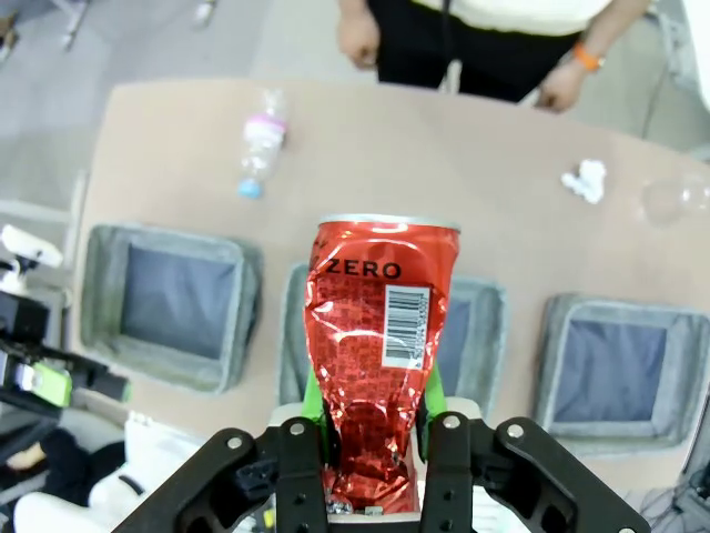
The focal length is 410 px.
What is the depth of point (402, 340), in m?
0.112
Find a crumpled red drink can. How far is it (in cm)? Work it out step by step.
Pixel: (383, 355)
Endpoints: (309, 351), (429, 371)
Apparent span = sqrt((429 - 309)^2 + (371 - 351)^2) = 122 px
Physical span ≈ 3.6 cm
Distance from the camera = focal length * physical span / apparent span = 410 * 3.6 / 122 = 12.1 cm
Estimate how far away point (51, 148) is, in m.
1.734
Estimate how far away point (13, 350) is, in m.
0.245
